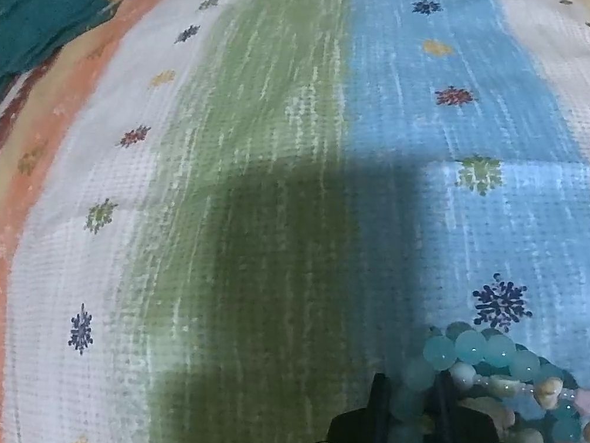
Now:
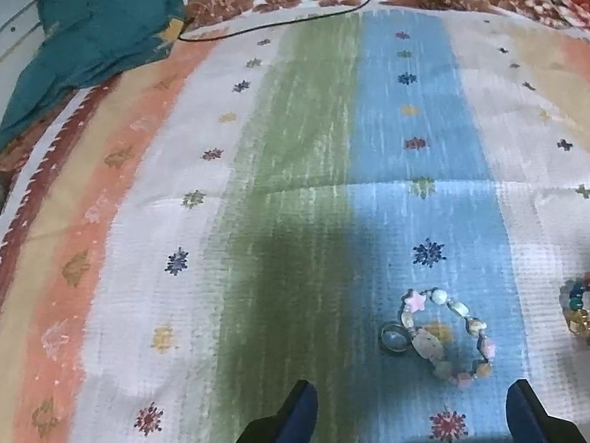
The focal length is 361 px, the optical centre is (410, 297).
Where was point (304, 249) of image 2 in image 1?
[270, 308]
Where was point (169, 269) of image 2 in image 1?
[73, 342]
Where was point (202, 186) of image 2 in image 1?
[115, 191]
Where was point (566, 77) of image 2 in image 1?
out of view
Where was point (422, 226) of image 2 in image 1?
[485, 250]
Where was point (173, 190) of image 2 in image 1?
[76, 204]
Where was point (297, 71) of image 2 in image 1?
[265, 6]
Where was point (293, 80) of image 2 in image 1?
[258, 17]
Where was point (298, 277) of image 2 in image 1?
[264, 367]
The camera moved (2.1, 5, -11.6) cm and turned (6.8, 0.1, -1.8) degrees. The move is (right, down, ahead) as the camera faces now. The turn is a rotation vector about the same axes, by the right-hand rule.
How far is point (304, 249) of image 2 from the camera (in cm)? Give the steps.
Match in image 1: (270, 308)
Lens distortion: too large to triangulate
Depth ≈ 24.0 cm
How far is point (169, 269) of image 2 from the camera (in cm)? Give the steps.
Match in image 1: (73, 342)
Lens distortion: too large to triangulate
Depth ≈ 22.2 cm
